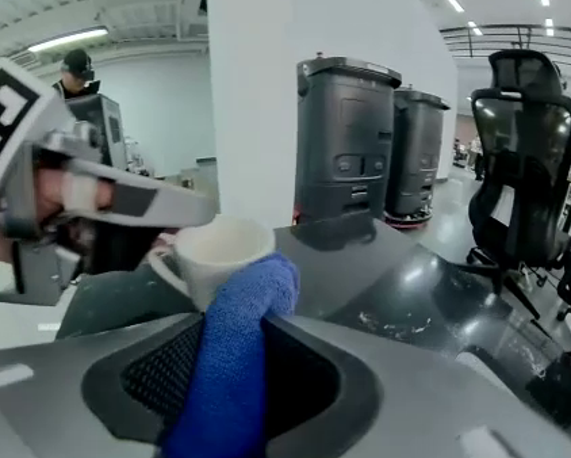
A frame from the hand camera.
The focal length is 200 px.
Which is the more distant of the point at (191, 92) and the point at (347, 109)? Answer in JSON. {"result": "point at (191, 92)"}
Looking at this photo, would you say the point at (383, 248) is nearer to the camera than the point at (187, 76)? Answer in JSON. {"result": true}
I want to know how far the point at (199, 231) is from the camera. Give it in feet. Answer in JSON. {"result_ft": 0.5}
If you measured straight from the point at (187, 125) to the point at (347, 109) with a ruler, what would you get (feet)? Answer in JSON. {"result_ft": 11.5}
